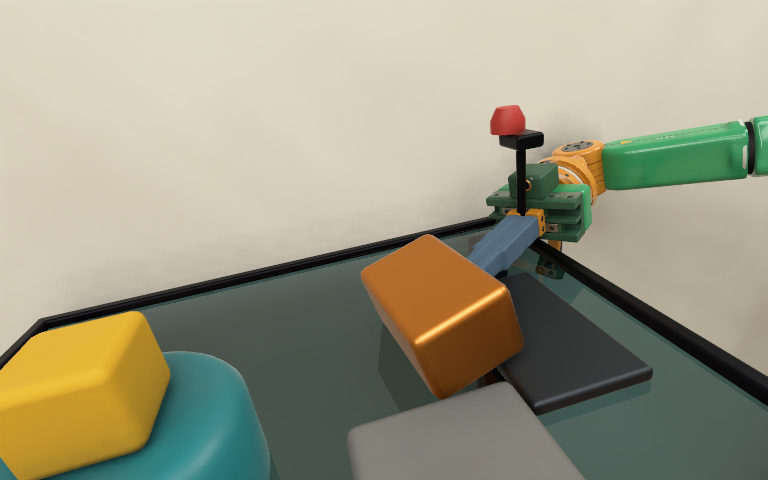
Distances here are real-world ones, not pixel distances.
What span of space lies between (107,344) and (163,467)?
4.9cm

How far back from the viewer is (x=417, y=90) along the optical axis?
1.326ft

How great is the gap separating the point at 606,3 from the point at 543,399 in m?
0.420

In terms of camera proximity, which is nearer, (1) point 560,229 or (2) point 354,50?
(1) point 560,229

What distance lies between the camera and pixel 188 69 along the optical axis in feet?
1.155

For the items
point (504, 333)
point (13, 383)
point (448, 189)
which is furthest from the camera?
point (448, 189)

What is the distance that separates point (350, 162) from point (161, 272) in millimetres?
223

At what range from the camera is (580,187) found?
1.129 ft

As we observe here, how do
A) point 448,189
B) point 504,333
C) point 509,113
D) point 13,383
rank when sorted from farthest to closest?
point 448,189
point 509,113
point 504,333
point 13,383

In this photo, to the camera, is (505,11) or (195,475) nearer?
(195,475)

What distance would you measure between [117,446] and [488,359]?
0.169m

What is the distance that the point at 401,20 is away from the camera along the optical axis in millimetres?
378

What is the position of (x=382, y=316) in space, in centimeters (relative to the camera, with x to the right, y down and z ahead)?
(-0.1, 5.1, 26.6)

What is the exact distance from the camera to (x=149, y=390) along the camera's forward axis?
16.3 cm

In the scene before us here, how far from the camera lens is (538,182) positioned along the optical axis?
0.337m

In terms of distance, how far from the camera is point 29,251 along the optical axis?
1.227 ft

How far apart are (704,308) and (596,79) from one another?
42.4 centimetres

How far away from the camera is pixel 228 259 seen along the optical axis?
420 millimetres

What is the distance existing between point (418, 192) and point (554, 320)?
227 mm

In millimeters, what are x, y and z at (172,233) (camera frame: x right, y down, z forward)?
(-210, -6, 398)

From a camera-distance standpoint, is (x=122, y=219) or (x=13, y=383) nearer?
(x=13, y=383)

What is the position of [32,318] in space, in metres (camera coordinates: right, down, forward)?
(-0.346, 0.077, 0.396)

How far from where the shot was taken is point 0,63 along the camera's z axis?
32.1 cm
